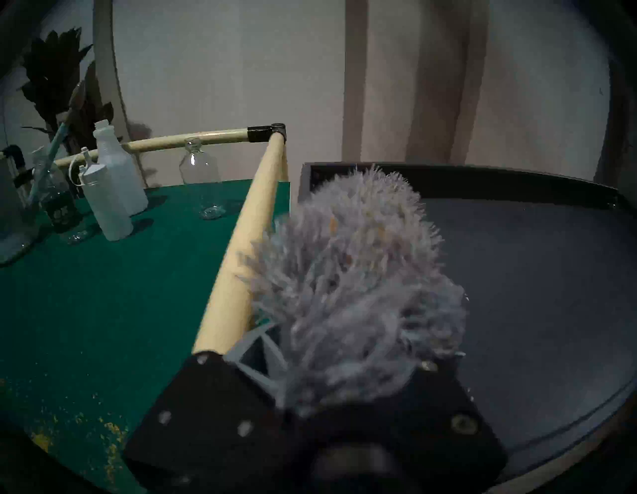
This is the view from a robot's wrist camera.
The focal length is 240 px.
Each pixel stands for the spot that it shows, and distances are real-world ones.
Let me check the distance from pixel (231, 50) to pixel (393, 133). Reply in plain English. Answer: The estimated distance from pixel (393, 133) to pixel (231, 50) is 1.06 metres.
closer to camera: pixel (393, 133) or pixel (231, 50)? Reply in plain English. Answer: Of pixel (393, 133) and pixel (231, 50), nearest the camera position is pixel (231, 50).
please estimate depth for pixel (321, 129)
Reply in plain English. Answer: Pixel (321, 129) lies at roughly 1.27 metres from the camera.
